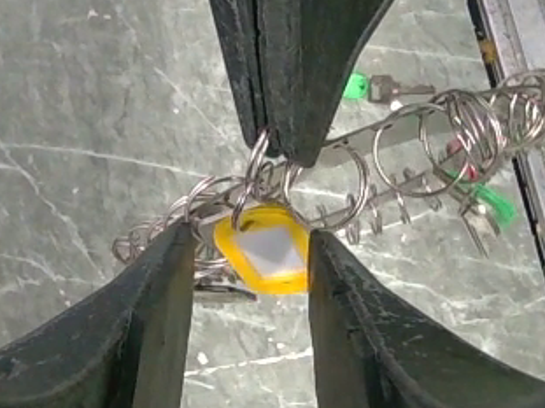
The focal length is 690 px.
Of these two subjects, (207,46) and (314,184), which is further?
(207,46)

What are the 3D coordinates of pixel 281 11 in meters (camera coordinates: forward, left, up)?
(0.126, -0.002, 0.036)

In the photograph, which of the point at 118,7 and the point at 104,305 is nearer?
the point at 104,305

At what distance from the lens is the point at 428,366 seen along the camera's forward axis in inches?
3.09

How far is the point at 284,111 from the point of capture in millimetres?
139

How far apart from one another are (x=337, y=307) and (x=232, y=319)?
426 mm

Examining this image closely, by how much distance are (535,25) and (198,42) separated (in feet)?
0.90

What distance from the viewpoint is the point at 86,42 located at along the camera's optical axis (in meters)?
0.61

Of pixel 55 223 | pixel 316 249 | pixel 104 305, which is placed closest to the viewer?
pixel 104 305

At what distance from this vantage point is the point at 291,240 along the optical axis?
16.5 cm

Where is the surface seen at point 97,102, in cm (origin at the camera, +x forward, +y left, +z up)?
(59.1, 15.3, 8.9)

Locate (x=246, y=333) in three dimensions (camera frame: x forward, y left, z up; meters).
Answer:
(0.522, 0.020, -0.097)

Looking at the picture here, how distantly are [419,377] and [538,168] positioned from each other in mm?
470

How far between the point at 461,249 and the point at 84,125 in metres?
0.33

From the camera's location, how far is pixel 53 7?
2.040 ft

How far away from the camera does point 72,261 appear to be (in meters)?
0.56

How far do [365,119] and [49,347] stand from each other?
47.5 centimetres

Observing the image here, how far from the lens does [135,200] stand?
0.56 meters

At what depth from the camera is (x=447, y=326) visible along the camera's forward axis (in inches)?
19.51

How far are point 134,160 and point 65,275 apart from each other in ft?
0.36

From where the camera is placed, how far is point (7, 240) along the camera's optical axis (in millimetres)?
579

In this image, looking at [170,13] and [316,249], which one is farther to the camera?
[170,13]

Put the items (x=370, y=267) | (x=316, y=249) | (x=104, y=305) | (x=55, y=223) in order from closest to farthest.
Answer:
1. (x=104, y=305)
2. (x=316, y=249)
3. (x=370, y=267)
4. (x=55, y=223)
